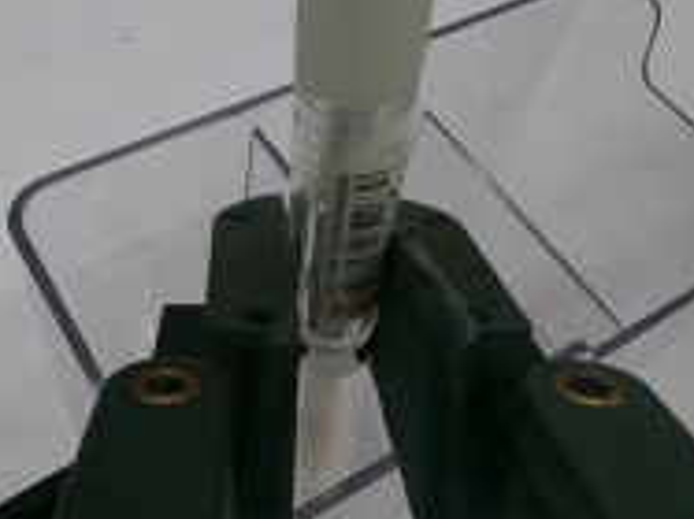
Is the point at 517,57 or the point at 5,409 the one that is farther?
the point at 5,409

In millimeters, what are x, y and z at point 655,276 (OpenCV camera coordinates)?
(93, 5, 254)

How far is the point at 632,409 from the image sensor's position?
0.074 metres

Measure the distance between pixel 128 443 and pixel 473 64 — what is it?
4.63 inches

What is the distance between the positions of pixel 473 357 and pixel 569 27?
0.107 m

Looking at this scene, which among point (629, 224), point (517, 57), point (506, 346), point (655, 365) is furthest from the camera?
point (629, 224)

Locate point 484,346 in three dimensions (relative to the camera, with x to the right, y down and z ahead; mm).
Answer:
(14, 9, 84)

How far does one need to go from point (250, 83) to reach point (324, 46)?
7.46 inches

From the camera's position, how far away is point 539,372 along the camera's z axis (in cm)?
7.9

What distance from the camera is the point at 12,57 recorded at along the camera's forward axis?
257mm

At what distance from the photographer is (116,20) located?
27.4cm

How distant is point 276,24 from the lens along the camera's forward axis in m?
0.286

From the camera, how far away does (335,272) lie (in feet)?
0.332

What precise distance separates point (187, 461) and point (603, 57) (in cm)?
13.8

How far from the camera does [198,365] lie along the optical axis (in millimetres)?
76

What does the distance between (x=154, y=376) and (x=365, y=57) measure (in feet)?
0.129

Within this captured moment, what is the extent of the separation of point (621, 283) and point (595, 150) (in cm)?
7.9

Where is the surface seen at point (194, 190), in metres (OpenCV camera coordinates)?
(-0.026, -0.012, 0.134)

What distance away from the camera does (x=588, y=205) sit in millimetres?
265

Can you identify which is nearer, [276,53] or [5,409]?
[5,409]

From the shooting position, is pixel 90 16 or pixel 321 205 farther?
pixel 90 16

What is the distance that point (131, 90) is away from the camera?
0.258m

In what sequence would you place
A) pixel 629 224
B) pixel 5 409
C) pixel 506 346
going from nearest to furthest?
pixel 506 346 < pixel 5 409 < pixel 629 224
